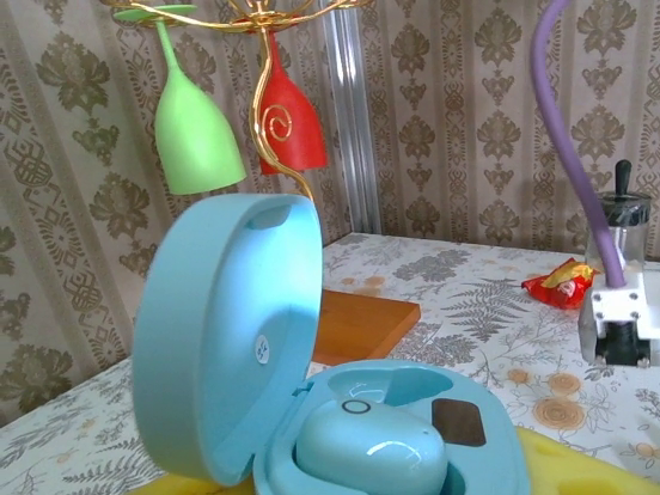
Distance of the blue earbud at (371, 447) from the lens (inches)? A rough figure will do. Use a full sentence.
In camera coordinates, the blue earbud at (371, 447) has a depth of 2 in.
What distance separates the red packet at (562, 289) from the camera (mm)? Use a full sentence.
The range from the camera to the red packet at (562, 289) is 514 mm.
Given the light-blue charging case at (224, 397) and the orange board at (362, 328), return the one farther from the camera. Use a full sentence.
Of the light-blue charging case at (224, 397) and the orange board at (362, 328), the more distant from the viewpoint is the orange board.
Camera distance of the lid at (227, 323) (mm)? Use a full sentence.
Measured from the camera, the lid at (227, 323) is 71 mm away.
